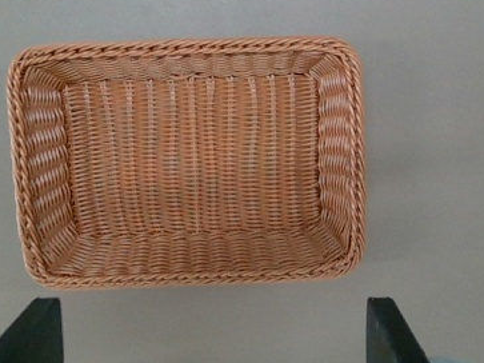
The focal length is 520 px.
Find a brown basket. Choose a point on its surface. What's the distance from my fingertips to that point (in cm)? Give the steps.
Where the fingertips would meet: at (215, 309), depth ~ 16.4 cm
Brown basket: at (178, 162), depth ~ 56.5 cm
Ahead = object depth - fingertip depth = 56.5 - 16.4 = 40.1 cm
Right of the fingertips ~ -6.6 cm
Down from the fingertips ~ -1.0 cm
Distance = sqrt(ahead**2 + right**2 + down**2) = sqrt(40.1**2 + (-6.6)**2 + (-1.0)**2) = 40.7 cm
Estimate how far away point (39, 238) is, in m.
0.517
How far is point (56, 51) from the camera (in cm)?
49.4
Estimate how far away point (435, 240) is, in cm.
58.8
